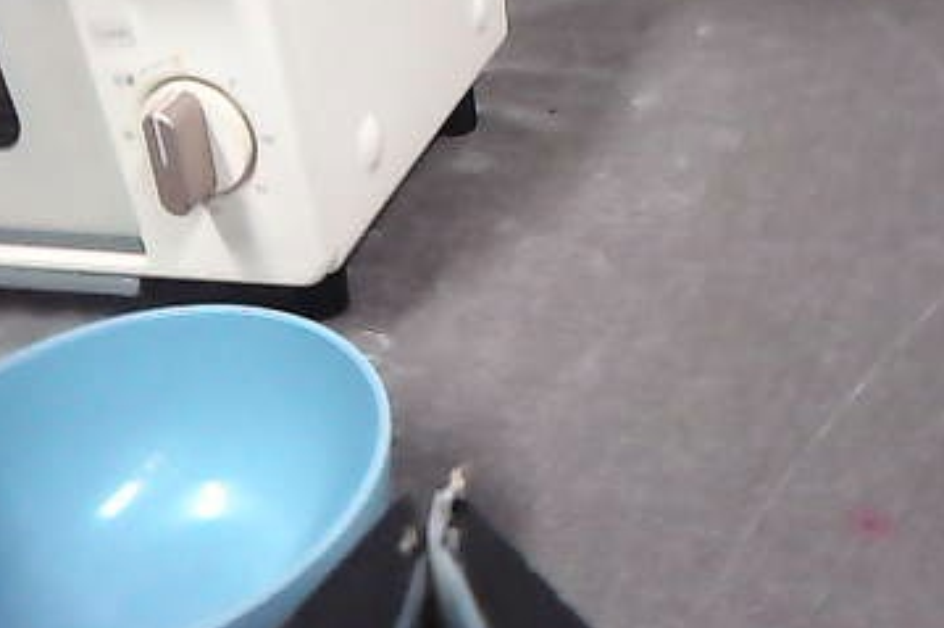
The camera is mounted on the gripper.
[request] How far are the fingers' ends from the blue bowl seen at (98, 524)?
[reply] 20.4 centimeters.
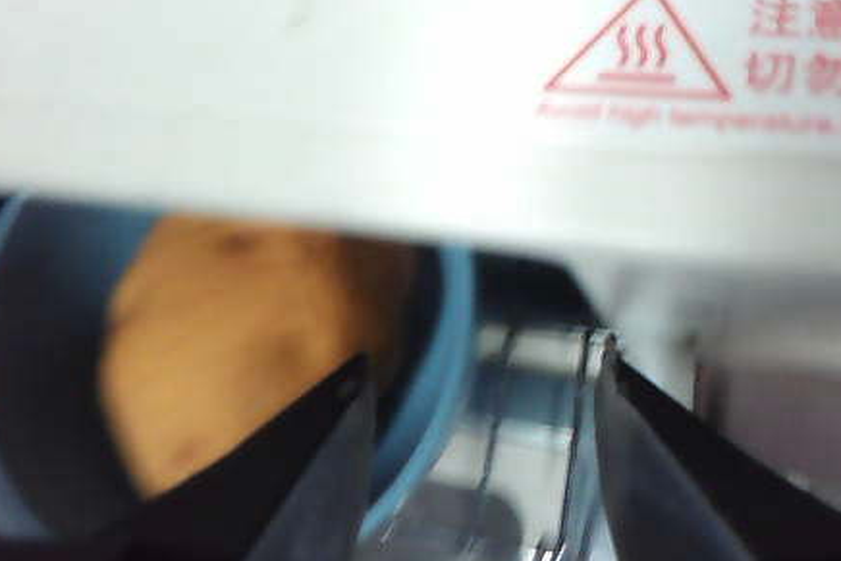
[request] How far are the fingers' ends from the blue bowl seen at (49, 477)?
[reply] 11.7 centimeters.
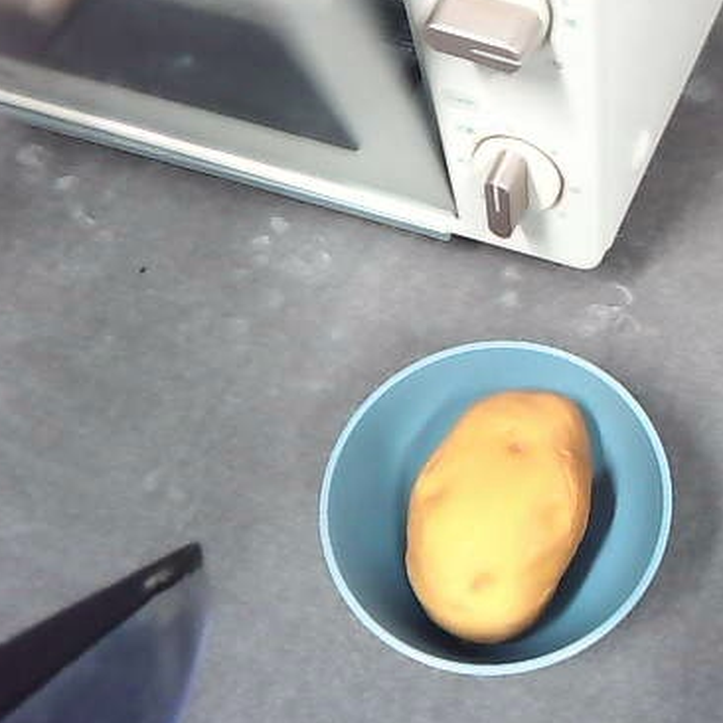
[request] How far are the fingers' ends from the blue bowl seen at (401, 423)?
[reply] 21.3 centimeters.
